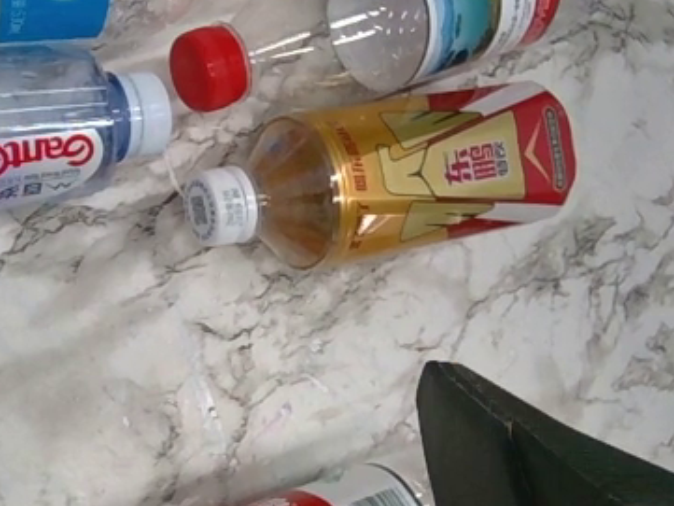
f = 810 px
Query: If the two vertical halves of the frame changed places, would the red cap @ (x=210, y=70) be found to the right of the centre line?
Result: yes
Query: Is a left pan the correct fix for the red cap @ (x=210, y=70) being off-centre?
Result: yes
